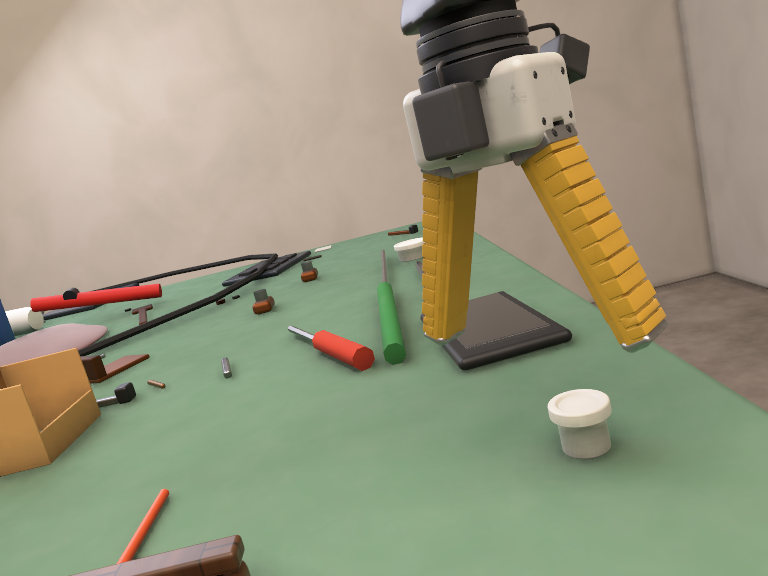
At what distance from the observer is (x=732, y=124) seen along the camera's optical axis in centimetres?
267.7

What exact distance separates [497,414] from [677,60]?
2957 millimetres

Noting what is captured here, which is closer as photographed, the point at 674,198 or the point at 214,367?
the point at 214,367

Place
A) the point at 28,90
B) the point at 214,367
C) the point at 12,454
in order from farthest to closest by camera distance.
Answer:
the point at 28,90 → the point at 214,367 → the point at 12,454

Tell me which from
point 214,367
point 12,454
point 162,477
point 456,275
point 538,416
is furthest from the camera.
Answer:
point 214,367

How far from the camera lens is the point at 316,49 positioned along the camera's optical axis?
2837 millimetres

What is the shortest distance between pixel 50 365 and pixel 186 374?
0.17m

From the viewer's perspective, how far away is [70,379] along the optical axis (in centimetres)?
76.1

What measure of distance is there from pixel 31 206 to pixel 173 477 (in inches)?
112.44

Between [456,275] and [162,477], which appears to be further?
[162,477]

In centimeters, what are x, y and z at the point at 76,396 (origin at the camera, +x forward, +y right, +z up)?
(76.6, -37.8, -13.3)

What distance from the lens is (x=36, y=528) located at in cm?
51.1

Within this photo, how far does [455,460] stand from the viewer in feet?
1.48

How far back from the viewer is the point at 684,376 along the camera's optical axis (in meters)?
0.49

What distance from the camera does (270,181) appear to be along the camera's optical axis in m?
2.95

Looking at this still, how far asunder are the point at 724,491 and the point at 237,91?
9.332 ft

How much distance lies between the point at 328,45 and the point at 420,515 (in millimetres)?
2754

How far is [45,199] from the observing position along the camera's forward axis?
9.591 feet

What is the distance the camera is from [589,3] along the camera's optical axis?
9.325 ft

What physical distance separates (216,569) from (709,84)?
306.6 cm

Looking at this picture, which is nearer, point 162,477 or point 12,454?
point 162,477

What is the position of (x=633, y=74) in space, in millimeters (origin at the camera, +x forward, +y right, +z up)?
(2912, 1166, 998)

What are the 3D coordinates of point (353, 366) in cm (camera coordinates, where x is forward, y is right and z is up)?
(69.2, -3.4, -8.7)
